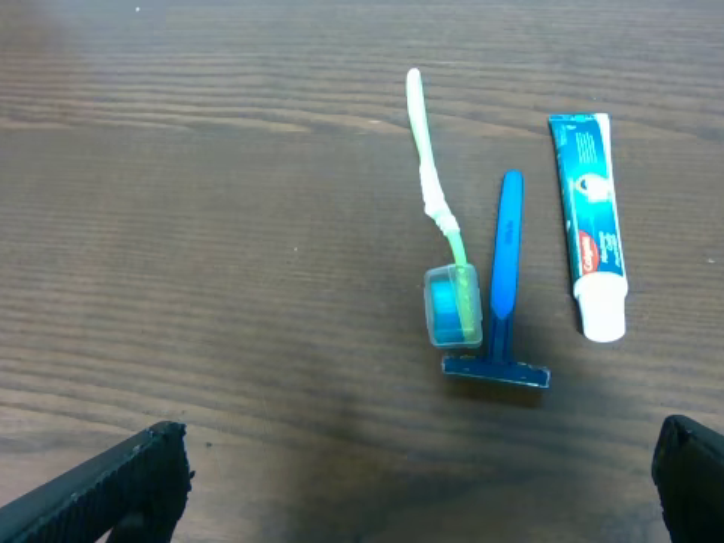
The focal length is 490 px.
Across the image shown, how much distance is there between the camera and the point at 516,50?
315mm

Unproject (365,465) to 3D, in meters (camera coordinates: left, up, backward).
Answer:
(-0.002, -0.074, -0.187)

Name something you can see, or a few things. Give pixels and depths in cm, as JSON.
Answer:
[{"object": "toothbrush", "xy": [432, 190], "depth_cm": 25.5}, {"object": "blue razor", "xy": [504, 287], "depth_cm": 20.9}, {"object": "toothpaste tube", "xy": [589, 219], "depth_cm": 21.1}]

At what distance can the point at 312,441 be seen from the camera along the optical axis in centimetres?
19.5

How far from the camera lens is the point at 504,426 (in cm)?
18.6

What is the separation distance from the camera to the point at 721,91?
0.887 ft

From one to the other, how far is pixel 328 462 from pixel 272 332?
63 millimetres

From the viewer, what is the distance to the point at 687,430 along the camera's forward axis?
0.260 feet

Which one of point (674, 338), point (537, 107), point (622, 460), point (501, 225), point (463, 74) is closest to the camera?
point (622, 460)

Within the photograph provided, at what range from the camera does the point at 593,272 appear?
19.5cm

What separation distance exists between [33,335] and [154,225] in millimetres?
75

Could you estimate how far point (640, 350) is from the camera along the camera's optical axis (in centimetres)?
19.4

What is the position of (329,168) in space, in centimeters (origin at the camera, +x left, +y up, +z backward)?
(1.7, 5.7, -27.6)

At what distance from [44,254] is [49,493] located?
0.24m

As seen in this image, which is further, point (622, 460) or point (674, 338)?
point (674, 338)

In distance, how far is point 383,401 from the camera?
0.653 ft

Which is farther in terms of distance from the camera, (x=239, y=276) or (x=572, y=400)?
(x=239, y=276)

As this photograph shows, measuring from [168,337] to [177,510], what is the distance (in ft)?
0.48
